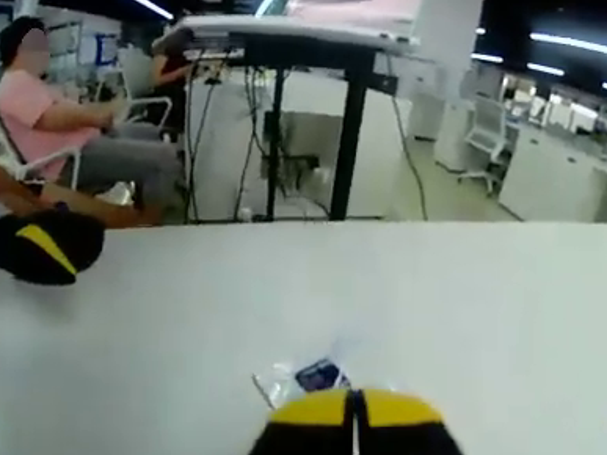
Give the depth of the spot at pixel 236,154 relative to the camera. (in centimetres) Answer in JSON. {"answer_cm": 161.8}
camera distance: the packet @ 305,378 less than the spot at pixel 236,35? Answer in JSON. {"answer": true}
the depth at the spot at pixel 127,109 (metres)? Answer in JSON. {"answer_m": 1.711}
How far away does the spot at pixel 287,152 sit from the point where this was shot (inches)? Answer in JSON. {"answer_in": 77.9}
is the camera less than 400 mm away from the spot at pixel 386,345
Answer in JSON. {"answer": true}
